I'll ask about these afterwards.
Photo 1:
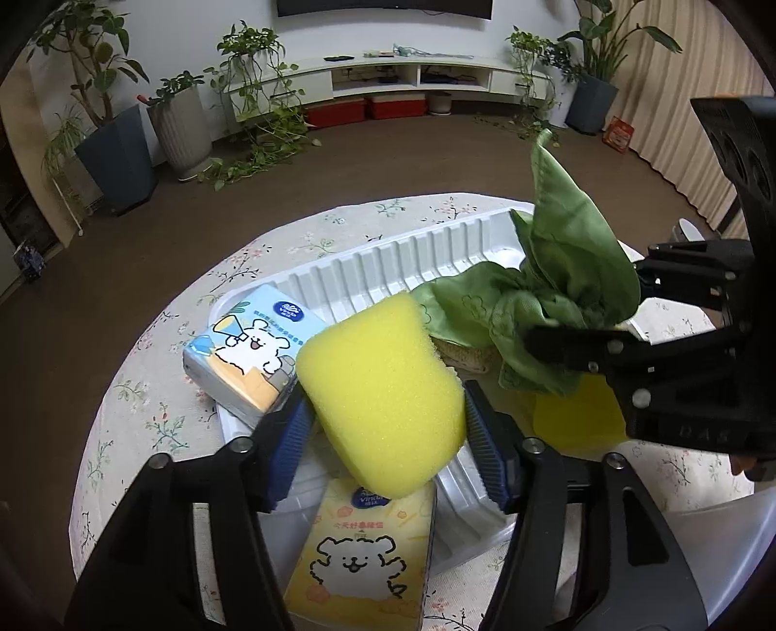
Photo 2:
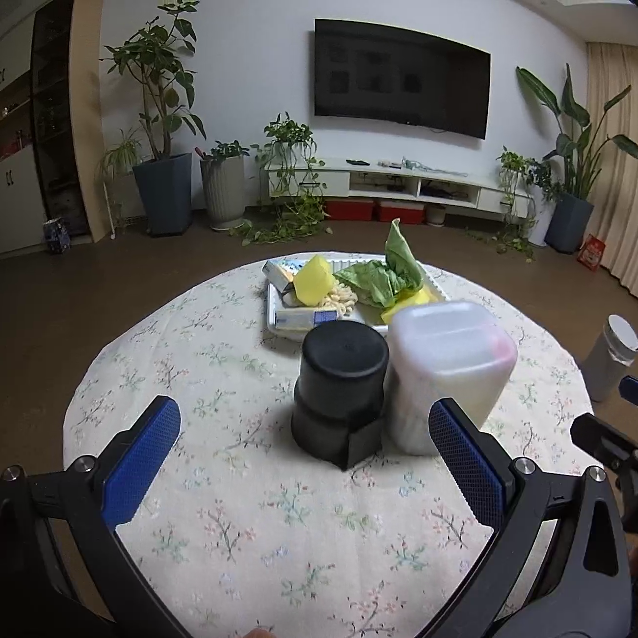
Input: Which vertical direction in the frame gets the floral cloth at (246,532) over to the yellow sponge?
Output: up
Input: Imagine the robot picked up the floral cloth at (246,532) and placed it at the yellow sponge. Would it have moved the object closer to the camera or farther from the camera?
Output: farther
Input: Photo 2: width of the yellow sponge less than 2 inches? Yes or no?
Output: No
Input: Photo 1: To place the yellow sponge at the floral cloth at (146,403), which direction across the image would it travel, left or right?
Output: left
